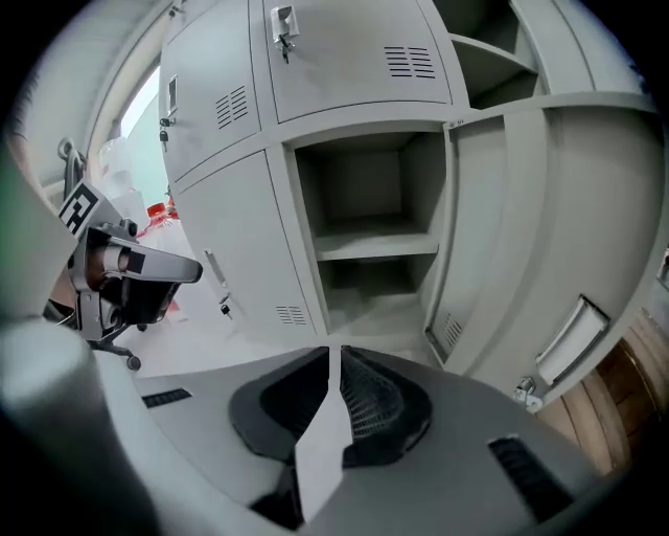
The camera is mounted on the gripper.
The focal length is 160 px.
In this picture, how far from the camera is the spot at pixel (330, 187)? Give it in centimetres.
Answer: around 58.8 cm
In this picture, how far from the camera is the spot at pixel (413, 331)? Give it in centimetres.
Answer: around 36.9 cm
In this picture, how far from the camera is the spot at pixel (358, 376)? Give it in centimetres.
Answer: around 8.7 cm
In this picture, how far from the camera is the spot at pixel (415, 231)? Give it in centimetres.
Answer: around 36.6 cm
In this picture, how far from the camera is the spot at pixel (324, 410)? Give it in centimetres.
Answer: around 31.7 cm
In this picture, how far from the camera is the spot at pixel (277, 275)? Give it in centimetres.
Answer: around 32.5 cm
